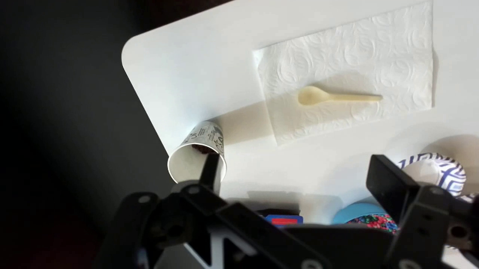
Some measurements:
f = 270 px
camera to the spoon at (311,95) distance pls About 0.475 meters
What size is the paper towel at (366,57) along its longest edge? About 0.276 meters
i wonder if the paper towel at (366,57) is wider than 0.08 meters Yes
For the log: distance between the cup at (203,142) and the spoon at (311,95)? About 0.205 meters
